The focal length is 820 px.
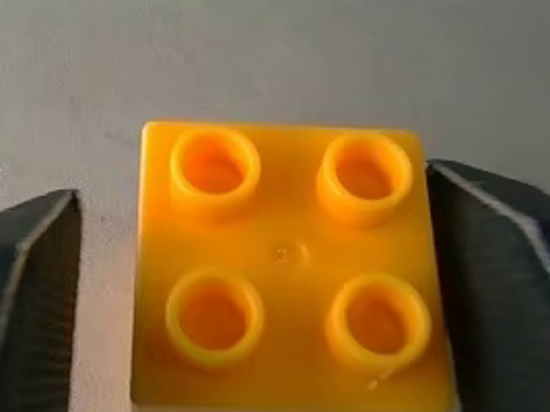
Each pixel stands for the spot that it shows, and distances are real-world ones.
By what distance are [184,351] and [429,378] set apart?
2.5 centimetres

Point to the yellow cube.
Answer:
[289,289]

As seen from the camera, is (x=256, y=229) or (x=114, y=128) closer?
(x=256, y=229)

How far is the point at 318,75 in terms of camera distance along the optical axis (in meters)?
0.135

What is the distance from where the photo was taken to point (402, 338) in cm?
8.7

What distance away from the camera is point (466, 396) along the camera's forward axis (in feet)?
0.314

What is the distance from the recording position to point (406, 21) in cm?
14.2

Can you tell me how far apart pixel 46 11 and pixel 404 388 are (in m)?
0.088

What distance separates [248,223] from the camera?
91 millimetres

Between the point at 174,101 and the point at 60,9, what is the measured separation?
2.7cm

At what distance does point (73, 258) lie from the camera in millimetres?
107

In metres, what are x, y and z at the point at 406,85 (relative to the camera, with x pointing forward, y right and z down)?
(0.136, 0.021, -0.020)

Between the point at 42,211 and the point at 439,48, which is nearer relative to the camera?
the point at 42,211

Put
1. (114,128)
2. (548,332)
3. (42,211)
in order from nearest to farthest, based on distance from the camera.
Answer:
(548,332), (42,211), (114,128)

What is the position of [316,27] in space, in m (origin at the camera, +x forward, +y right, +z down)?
(0.140, 0.007, -0.031)

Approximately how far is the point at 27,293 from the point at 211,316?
0.063ft

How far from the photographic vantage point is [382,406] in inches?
3.33

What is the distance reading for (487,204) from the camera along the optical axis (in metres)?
0.090
